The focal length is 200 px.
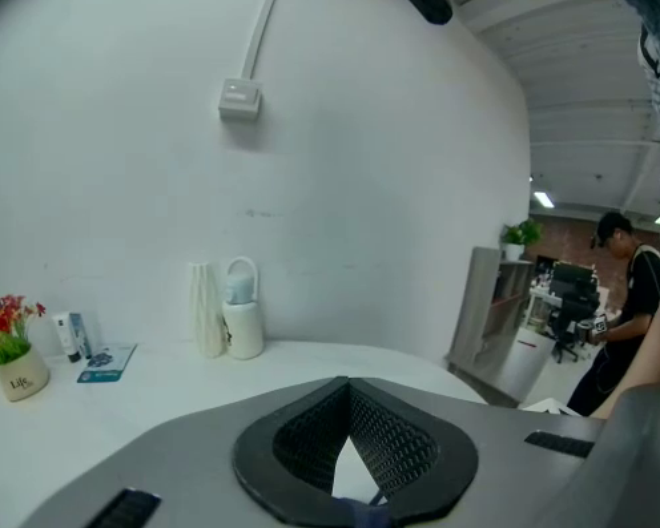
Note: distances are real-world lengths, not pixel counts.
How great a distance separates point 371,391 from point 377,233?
1.876ft

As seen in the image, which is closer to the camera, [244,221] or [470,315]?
[244,221]

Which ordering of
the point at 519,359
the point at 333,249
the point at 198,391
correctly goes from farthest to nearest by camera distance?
the point at 519,359, the point at 333,249, the point at 198,391

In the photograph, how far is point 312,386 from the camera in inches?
3.59

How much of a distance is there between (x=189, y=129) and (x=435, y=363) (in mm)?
1360

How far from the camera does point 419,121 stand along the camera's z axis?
61.1 centimetres

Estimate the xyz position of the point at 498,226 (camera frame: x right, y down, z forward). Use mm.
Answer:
(991, -239, 967)

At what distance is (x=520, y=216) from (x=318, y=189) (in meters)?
1.549

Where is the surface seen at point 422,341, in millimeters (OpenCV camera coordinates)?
(426, 354, 830)

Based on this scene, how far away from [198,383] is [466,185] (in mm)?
1146

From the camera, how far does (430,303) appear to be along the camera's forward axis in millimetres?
800

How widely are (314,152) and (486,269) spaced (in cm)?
90.7

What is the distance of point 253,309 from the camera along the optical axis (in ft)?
1.344

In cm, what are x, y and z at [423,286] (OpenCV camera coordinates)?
(37.9, 8.9, 75.8)

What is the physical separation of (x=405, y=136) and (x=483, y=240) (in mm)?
714

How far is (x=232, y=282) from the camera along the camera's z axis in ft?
1.270

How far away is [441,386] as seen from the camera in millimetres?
341

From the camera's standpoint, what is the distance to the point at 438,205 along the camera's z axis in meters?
0.713

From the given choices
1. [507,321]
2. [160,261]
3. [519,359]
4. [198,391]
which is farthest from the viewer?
[507,321]

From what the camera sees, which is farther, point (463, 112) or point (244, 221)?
point (463, 112)

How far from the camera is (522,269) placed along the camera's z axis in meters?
1.006

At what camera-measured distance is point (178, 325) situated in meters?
0.433

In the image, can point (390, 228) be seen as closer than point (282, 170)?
No
